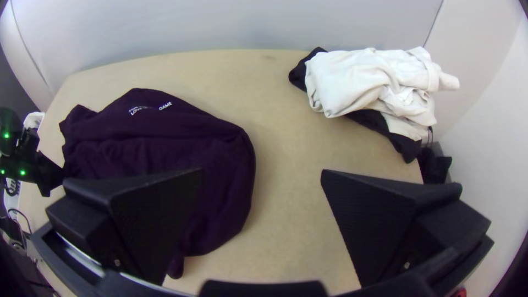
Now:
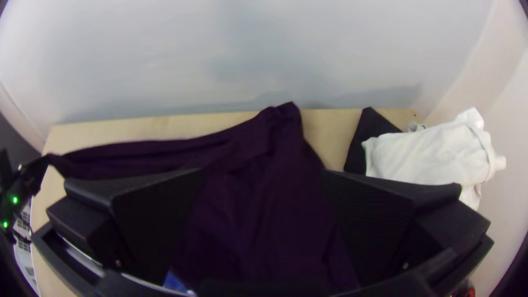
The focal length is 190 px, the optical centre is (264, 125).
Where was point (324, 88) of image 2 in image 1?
[287, 39]
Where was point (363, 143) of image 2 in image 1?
[306, 63]
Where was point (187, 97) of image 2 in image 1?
[185, 43]
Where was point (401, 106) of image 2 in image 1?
hidden
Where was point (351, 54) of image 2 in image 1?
[305, 11]
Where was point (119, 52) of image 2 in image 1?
[142, 8]
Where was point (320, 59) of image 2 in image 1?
[280, 15]
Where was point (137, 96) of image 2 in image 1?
[148, 42]
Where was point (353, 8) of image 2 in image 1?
out of view
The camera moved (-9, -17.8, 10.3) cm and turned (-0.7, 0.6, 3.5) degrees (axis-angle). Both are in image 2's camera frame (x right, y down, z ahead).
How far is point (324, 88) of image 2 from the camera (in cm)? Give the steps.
In image 1: (287, 39)
Lens distortion: too large to triangulate
Depth ≈ 41.0 cm
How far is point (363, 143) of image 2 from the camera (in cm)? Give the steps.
In image 1: (306, 63)
Lens distortion: too large to triangulate
Depth ≈ 28.7 cm
